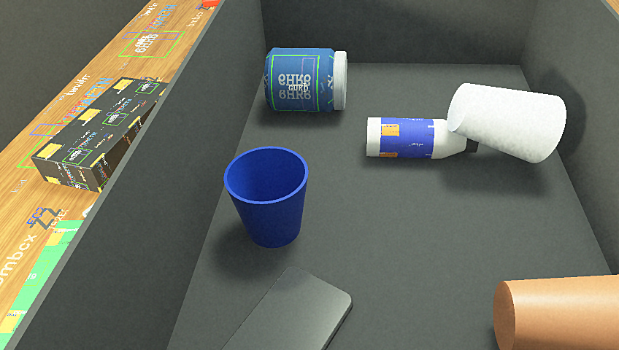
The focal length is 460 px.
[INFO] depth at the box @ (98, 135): 55.0 cm.
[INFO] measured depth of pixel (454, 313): 39.7 cm.
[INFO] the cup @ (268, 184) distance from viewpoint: 47.7 cm.
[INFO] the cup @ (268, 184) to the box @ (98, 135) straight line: 23.1 cm.
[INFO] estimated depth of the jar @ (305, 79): 56.9 cm.
